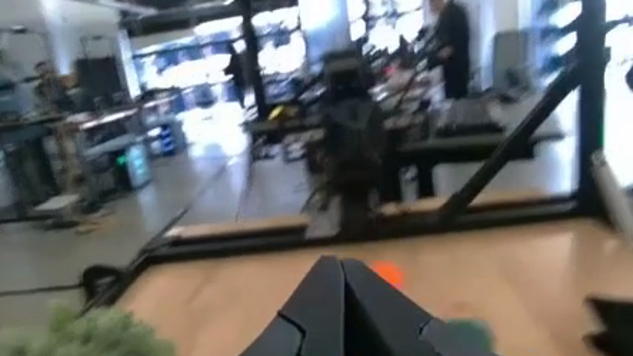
1. Hey, which is nearer the camera, point <79, 212> or point <459, 150>?
It looks like point <459, 150> is nearer.
2. Does the camera see point <216, 127> at a greater distance than point <66, 265>?
Yes.
3. What's the depth to point <537, 176> in meters?
0.89 m, roughly.
